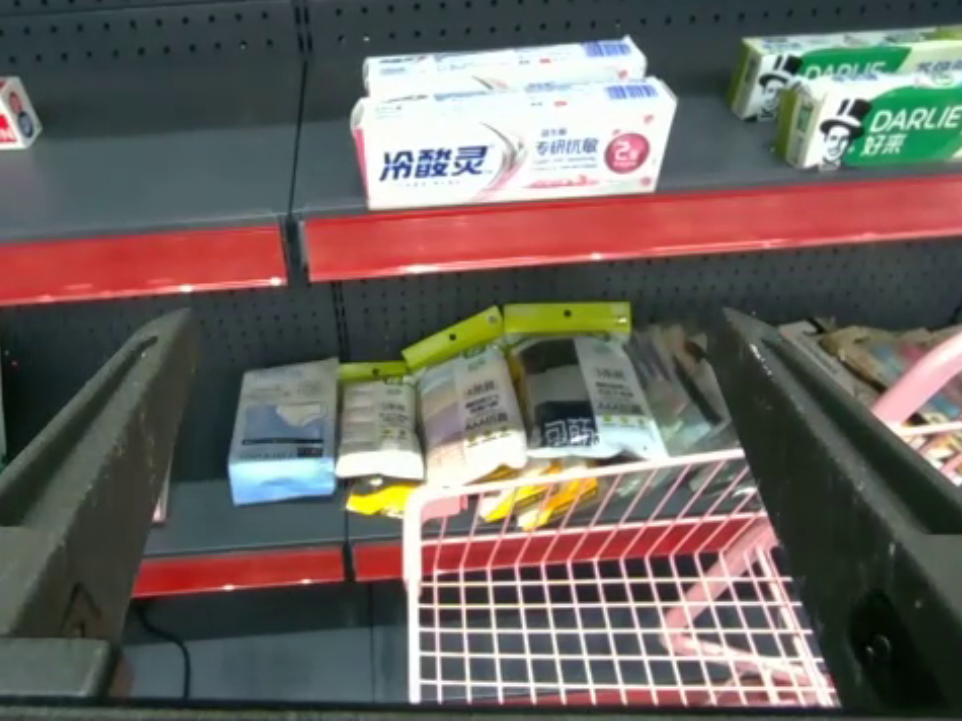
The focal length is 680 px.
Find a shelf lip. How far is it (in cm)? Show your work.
Position in the image: (912, 207)
Edge pixels: (675, 193), (679, 253)
Apparent size = √((679 − 675)² + (253 − 193)²) = 60 px
True size ≈ 3.9 cm
Depth = focal length × true size / apparent size = 680 × 3.9 / 60 = 44.2 cm
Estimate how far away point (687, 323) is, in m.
0.905
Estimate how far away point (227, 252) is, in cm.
42.8
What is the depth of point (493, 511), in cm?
73.9
